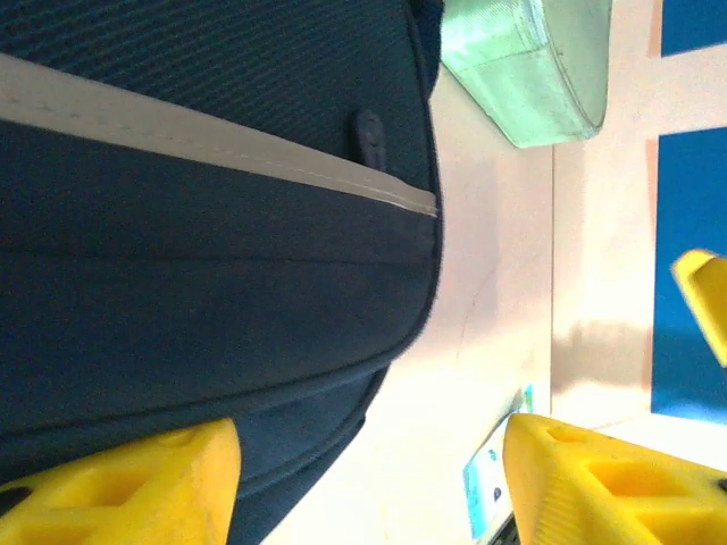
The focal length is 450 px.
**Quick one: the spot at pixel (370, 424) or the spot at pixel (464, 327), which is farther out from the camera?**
the spot at pixel (464, 327)

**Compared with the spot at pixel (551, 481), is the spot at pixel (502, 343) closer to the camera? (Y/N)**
N

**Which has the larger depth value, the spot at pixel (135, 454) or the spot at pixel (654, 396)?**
the spot at pixel (654, 396)

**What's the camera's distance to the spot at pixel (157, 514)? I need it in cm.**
6.0 cm

